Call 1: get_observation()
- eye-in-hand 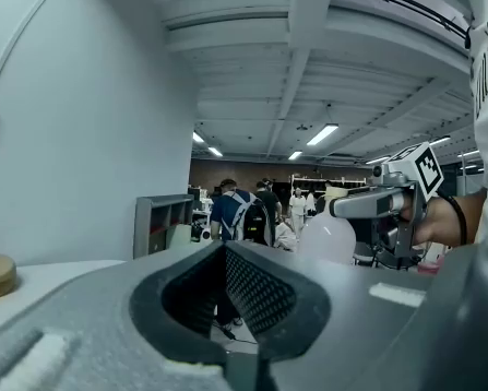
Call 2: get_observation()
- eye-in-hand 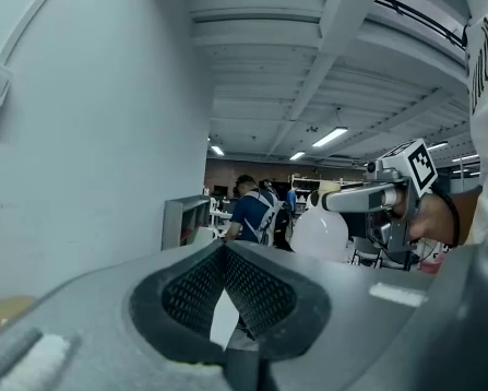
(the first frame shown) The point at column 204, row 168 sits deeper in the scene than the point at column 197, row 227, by 3.2 ft.
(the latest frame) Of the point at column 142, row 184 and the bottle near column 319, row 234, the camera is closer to the bottle near column 319, row 234.
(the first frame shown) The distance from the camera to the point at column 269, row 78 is 6.2 ft.
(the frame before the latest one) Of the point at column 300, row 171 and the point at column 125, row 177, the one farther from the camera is the point at column 300, row 171.
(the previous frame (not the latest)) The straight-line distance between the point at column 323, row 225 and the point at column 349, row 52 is 5.5 ft.
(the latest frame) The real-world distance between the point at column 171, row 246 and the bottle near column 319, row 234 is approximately 3.7 ft.
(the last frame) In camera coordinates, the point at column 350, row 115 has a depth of 8.9 ft.
